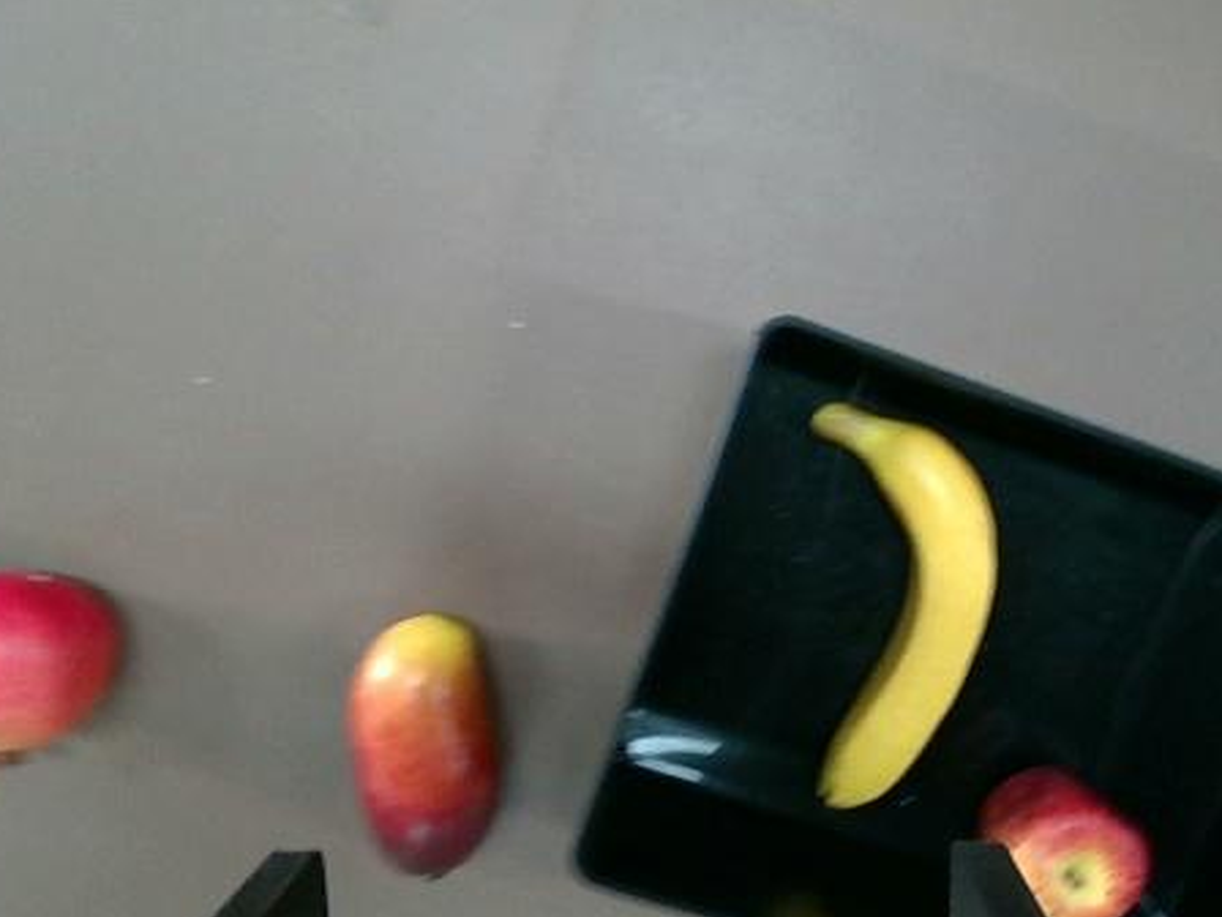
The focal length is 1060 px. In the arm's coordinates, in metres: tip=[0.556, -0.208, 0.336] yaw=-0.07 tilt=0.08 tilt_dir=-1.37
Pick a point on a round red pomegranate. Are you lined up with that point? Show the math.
Round red pomegranate: at (9, 659)
Where the gripper would land: (673, 481)
Offset right in the picture ~ -0.279 m
Offset up in the picture ~ -0.056 m
Picture right, in the arm's axes = (cos(yaw), sin(yaw)) = (cos(-0.07), sin(-0.07)) = (0.998, -0.070)
Picture up, in the arm's axes = (-sin(yaw), cos(yaw)) = (0.070, 0.998)
Move = offset right * picture right + offset up * picture up = -0.279 * (0.998, -0.070) + (-0.056) * (0.070, 0.998) = (-0.282, -0.036) m
Target = tip + move = (0.556, -0.208) + (-0.282, -0.036) = (0.274, -0.244) m
Length of the move = sqrt((-0.282)**2 + (-0.036)**2) = 0.284 m
Lined up (within 0.02 m)? 0.284 >= 0.02, so no
